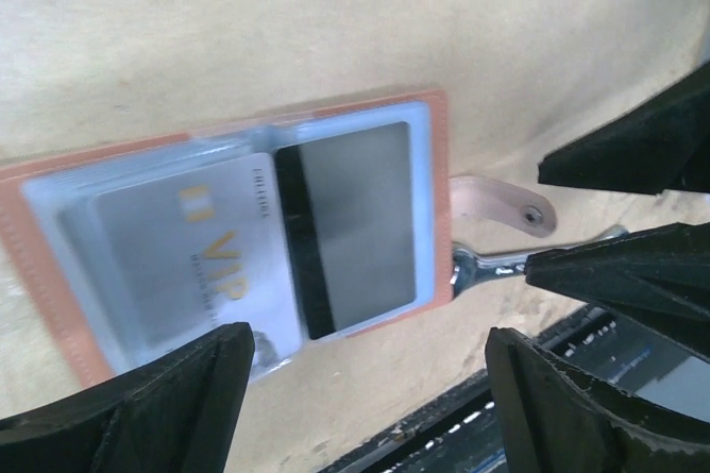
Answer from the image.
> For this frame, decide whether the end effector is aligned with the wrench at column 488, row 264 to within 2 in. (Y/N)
N
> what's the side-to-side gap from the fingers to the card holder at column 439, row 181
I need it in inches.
1 in right, approximately.
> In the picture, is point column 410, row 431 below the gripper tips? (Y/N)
Y.
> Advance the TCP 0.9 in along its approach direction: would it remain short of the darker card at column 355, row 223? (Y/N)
Y
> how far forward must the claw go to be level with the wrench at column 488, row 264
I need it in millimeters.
Approx. 83 mm.
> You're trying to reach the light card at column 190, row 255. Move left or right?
Confirmed: left.
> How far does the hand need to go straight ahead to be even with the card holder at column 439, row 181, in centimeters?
I'd say 8 cm.
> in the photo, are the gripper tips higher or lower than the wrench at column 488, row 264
In the photo, the gripper tips appear lower than the wrench at column 488, row 264.
